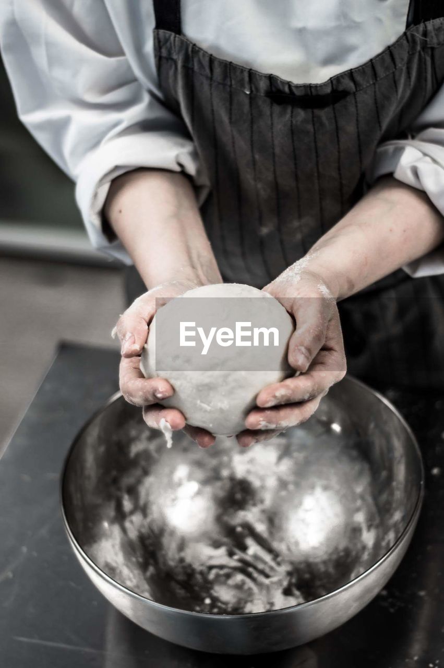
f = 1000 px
With the gripper opened to 0.06 m, will the ball of dough fit between the fingers?
Answer:
no
Say which is more distant from the camera: the stainless steel mixing bowl or the ball of dough.
Answer:
the stainless steel mixing bowl
how long is the stainless steel mixing bowl
Give it in meters. Roughly is fine.
Answer:
approx. 0.33 m
